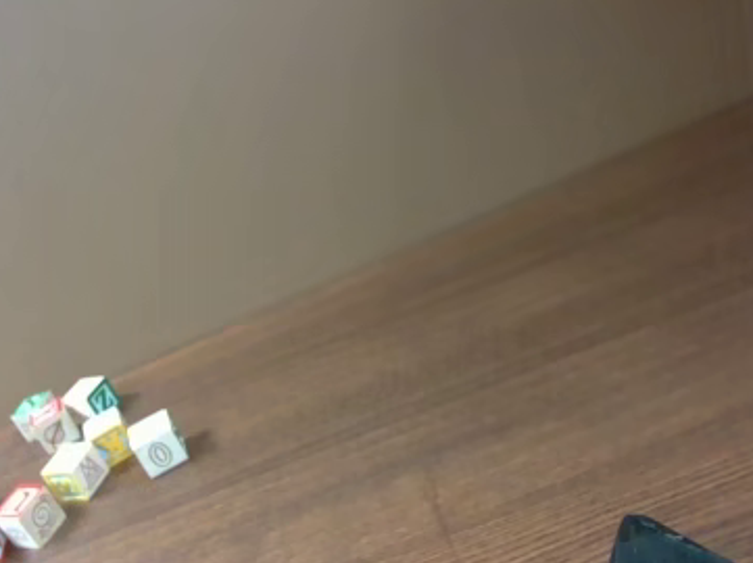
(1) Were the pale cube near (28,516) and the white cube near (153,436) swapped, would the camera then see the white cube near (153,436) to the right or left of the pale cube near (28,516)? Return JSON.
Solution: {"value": "left"}
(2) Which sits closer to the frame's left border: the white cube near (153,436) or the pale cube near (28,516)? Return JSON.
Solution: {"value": "the pale cube"}
